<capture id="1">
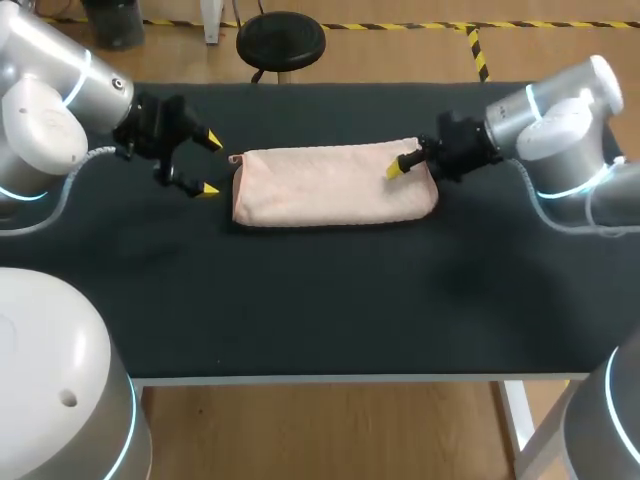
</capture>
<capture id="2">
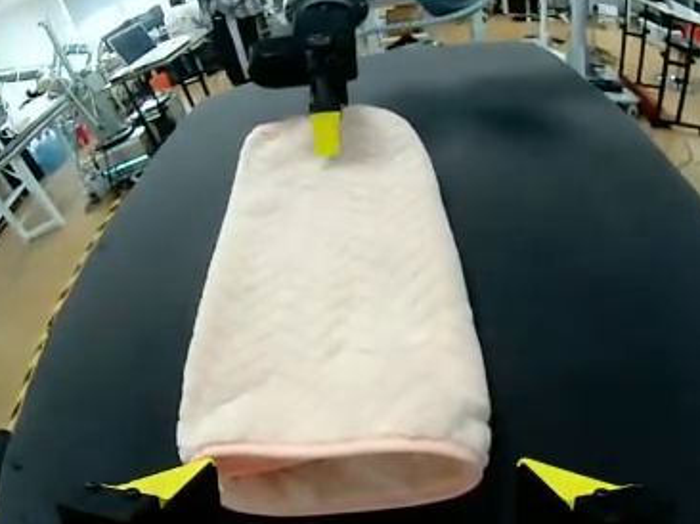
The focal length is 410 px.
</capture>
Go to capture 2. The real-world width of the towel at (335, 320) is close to 16.7 centimeters.
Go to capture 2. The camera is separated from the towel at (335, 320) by 22.9 centimeters.
